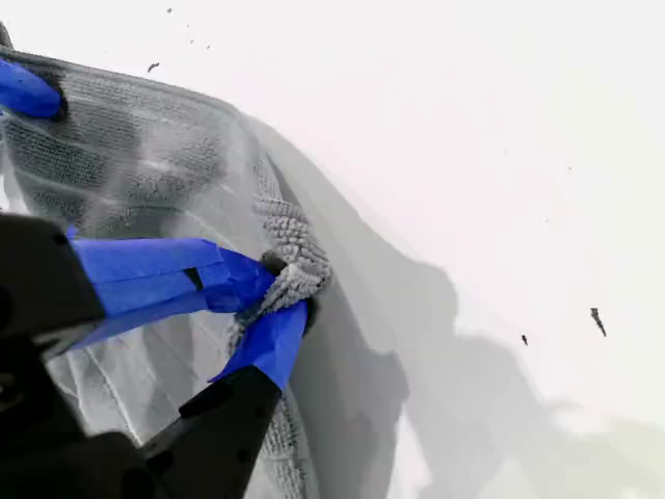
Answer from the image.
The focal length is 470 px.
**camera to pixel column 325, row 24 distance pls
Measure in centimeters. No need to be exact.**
20

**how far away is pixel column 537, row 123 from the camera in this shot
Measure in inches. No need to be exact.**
6

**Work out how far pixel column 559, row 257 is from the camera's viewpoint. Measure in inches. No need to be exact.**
6

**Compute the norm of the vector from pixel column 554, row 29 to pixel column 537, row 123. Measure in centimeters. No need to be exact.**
3

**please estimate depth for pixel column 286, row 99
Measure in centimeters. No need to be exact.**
21

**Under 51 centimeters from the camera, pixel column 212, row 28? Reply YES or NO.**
YES

